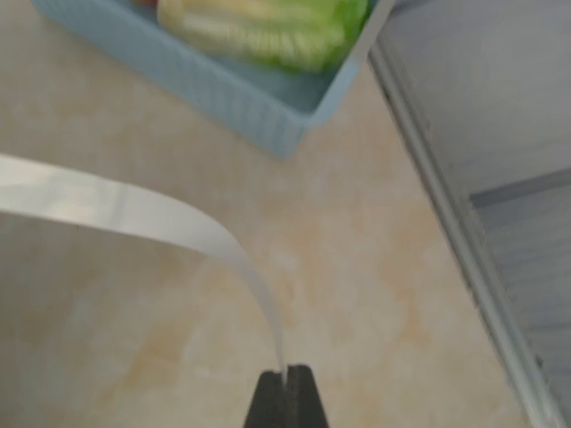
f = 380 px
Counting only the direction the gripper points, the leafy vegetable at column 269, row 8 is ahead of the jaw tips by 261 mm.
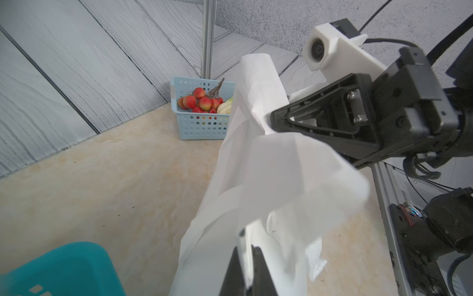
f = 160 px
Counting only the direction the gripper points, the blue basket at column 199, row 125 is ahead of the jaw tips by 343 mm.
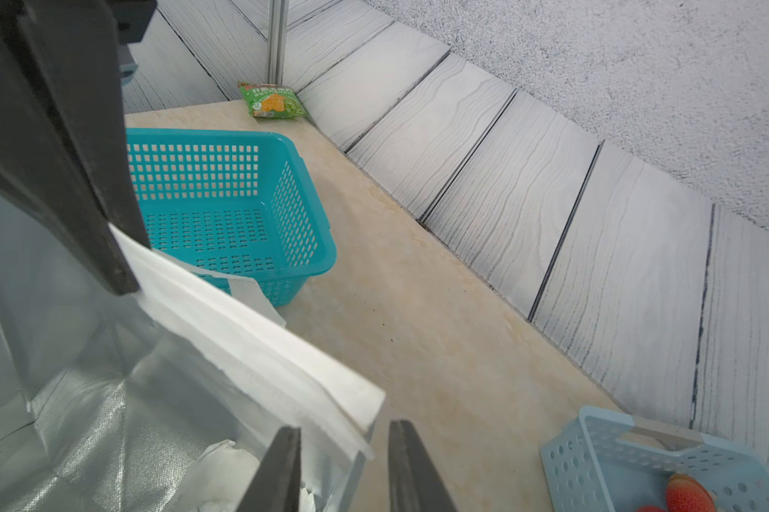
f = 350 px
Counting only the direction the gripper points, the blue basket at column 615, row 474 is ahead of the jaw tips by 164 mm.
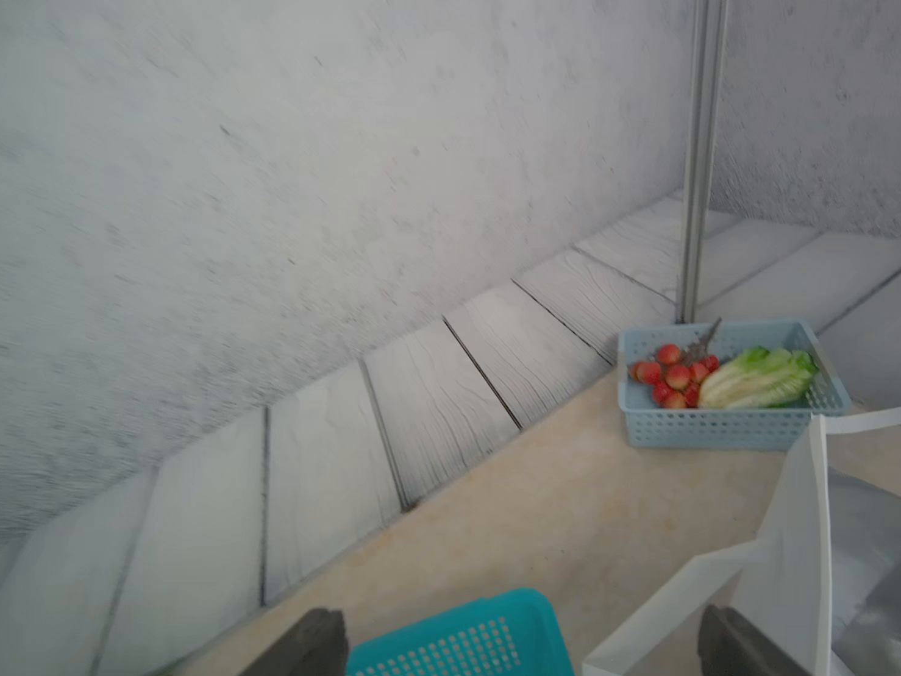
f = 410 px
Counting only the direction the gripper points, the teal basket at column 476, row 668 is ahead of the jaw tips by 189 mm.
